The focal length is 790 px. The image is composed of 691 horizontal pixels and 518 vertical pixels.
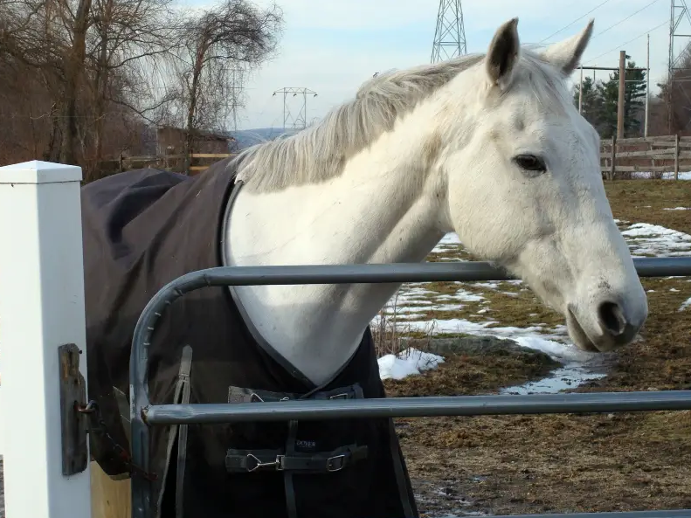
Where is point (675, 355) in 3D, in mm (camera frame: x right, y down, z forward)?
(2285, 665, 5532)

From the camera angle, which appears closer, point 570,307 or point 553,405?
point 553,405

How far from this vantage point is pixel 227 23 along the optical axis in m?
17.0

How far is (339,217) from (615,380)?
344 centimetres

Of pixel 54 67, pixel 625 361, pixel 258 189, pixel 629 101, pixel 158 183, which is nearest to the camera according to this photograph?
pixel 258 189

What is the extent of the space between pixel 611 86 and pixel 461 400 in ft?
165

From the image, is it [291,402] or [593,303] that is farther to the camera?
[593,303]

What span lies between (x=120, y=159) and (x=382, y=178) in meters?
15.3

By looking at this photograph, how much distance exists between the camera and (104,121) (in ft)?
53.9

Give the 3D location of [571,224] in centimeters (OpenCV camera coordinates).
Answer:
(54, -8, 190)

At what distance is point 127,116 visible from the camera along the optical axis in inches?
655

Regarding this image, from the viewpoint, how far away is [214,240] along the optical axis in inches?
88.3

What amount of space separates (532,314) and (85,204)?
15.7 feet

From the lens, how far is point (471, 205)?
205cm

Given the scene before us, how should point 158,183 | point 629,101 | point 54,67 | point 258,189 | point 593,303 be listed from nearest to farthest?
point 593,303, point 258,189, point 158,183, point 54,67, point 629,101

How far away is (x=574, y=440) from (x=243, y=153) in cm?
275

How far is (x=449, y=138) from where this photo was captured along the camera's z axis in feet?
7.05

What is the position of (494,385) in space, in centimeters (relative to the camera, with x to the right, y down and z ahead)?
(95, 81, 508)

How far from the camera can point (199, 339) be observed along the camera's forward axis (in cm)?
214

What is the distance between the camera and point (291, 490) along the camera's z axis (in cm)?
209

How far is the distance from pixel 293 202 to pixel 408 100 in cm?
44

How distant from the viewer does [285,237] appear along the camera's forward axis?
2.29 m

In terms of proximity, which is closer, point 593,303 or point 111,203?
point 593,303
